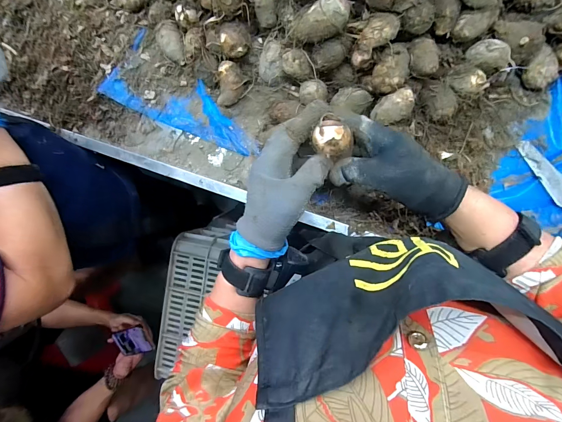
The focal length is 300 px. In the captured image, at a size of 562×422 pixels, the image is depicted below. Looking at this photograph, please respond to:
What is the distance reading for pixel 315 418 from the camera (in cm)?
18.6

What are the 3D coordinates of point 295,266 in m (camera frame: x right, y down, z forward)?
(0.017, 0.064, 0.346)

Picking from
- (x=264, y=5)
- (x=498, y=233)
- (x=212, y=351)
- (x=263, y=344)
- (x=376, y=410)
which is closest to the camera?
(x=376, y=410)

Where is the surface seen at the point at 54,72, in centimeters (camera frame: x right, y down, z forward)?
(-40.8, -24.9, 54.4)

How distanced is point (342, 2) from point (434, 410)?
41.2 centimetres

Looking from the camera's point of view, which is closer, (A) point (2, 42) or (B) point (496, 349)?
(B) point (496, 349)

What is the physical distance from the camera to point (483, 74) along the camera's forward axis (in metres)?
0.394

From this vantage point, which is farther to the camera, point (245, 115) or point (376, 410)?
point (245, 115)

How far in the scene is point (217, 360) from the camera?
318mm

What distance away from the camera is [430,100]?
0.420 metres

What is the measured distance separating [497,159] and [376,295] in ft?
1.130

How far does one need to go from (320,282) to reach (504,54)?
1.234 ft

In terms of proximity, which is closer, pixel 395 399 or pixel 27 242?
pixel 395 399

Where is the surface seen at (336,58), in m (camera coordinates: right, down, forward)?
(0.075, -0.207, 0.411)

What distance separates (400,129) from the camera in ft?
1.397

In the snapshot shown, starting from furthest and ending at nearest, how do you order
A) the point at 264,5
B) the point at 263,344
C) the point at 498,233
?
the point at 264,5 → the point at 498,233 → the point at 263,344

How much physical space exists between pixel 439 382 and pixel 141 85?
1.958ft

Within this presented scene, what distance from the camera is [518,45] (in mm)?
386

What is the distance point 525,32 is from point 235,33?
382mm

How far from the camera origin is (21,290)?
1.015 feet

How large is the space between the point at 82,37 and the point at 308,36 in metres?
0.422

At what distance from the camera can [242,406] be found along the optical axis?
21.2cm

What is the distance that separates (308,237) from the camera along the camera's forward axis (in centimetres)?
51.7
